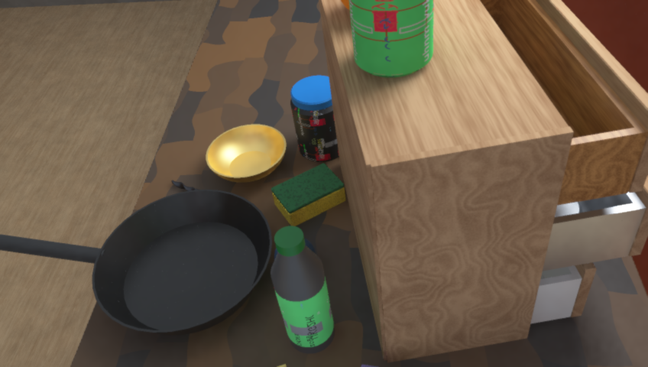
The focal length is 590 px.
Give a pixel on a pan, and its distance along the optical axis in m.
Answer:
(173, 261), 0.826 m

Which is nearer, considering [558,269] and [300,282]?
[300,282]

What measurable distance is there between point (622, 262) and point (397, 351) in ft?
1.036

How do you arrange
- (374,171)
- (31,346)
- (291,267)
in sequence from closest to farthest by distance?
(374,171), (291,267), (31,346)

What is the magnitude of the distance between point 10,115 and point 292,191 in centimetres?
222.6

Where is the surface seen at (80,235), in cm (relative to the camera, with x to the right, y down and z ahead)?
(-83.1, 17.9, 201.1)

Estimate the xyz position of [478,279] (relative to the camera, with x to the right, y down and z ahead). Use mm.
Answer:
(156, 97, 593)

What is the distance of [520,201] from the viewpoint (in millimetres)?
521

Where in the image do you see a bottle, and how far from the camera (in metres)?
(302, 292), 0.618 metres

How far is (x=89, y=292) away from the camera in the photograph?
1.828m

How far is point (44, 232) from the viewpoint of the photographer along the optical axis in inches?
80.52

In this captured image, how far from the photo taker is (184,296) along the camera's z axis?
78.0 cm

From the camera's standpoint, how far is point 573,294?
65.7cm

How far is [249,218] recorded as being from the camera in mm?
837

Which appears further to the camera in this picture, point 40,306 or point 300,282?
point 40,306

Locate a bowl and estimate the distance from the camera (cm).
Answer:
[246, 153], 97.9 cm

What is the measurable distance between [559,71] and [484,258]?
0.739ft

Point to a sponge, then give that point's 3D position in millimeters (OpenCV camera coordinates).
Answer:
(309, 194), at (-21, 16, 846)

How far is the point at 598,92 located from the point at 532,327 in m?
0.289

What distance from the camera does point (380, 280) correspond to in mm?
573

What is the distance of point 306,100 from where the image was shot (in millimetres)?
871
